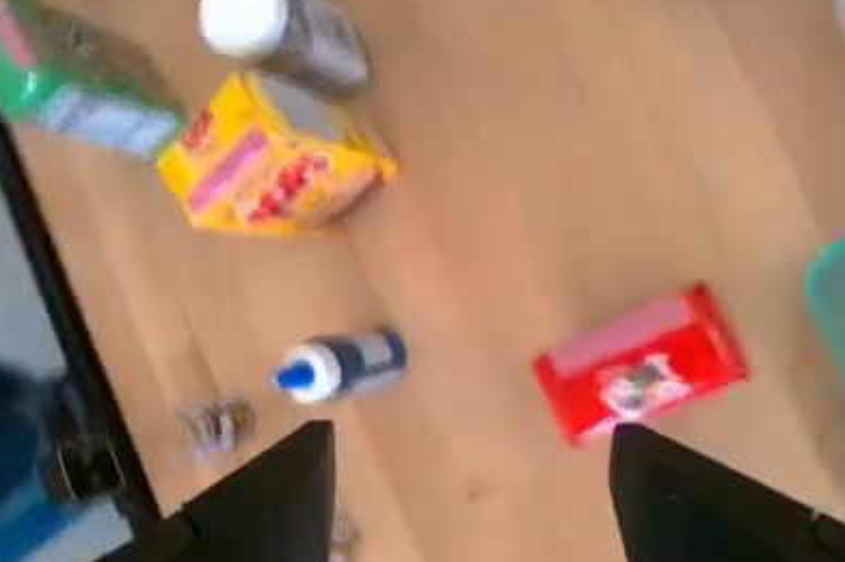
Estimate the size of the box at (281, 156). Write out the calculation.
Real size ≈ 8.9 cm
Edges: (210, 227), (331, 107)
Apparent size = sqrt((331 - 210)^2 + (227 - 107)^2) = 170 px
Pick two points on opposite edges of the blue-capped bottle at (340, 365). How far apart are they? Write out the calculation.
Real size ≈ 3.1 cm
Edges: (335, 336), (345, 394)
Apparent size = sqrt((345 - 335)^2 + (394 - 336)^2) = 59 px
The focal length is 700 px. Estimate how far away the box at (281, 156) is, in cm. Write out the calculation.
Depth = focal length * real size / apparent size = 700 * 8.9 / 170 = 36.6 cm
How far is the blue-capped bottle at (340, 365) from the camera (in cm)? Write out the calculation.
Depth = focal length * real size / apparent size = 700 * 3.1 / 59 = 36.8 cm
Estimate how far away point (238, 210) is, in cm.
36.0
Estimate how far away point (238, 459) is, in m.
0.49
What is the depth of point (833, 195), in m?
0.34
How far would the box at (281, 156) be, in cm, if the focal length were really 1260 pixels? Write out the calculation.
Depth = focal length * real size / apparent size = 1260 * 8.9 / 170 = 66.0 cm
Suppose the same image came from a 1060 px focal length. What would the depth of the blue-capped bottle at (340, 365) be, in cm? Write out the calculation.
Depth = focal length * real size / apparent size = 1060 * 3.1 / 59 = 55.7 cm
